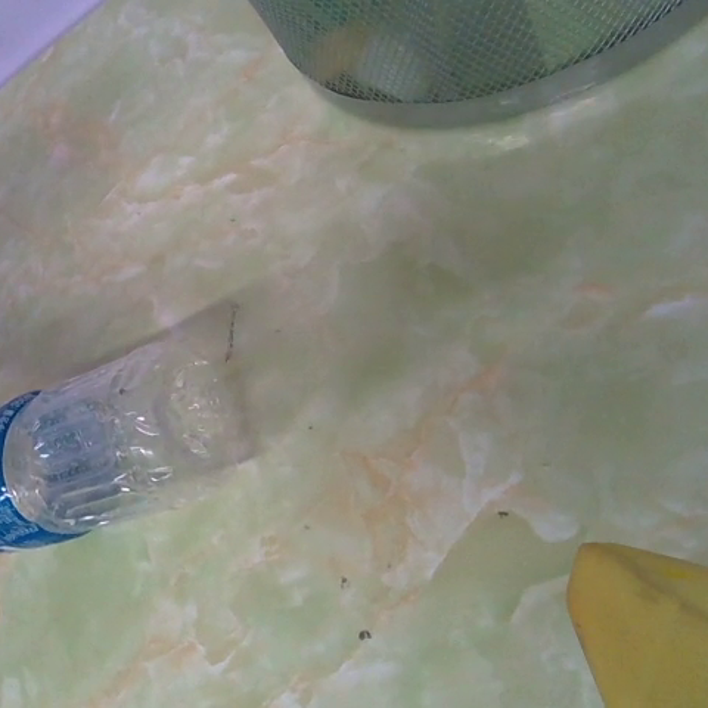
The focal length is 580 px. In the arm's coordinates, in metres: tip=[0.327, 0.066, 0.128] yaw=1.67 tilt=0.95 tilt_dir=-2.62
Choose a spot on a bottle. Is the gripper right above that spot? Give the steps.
Bottle: pixel (139, 434)
Where the gripper would land: (460, 584)
Offset right in the picture ≈ -0.102 m
Offset up in the picture ≈ 0.056 m
Picture right, in the arm's axes = (cos(yaw), sin(yaw)) = (cos(1.67), sin(1.67)) = (-0.099, 0.995)
Picture up, in the arm's axes = (-sin(yaw), cos(yaw)) = (-0.995, -0.099)
Move = offset right × picture right + offset up × picture up = -0.102 × (-0.099, 0.995) + 0.056 × (-0.995, -0.099) = (-0.046, -0.107) m
Goal = tip + move = (0.327, 0.066) + (-0.046, -0.107) = (0.281, -0.041) m
Distance to move = √((-0.046)² + (-0.107)²) = 0.116 m
Lined up (within 0.02 m)? 0.116 ≥ 0.02, so no
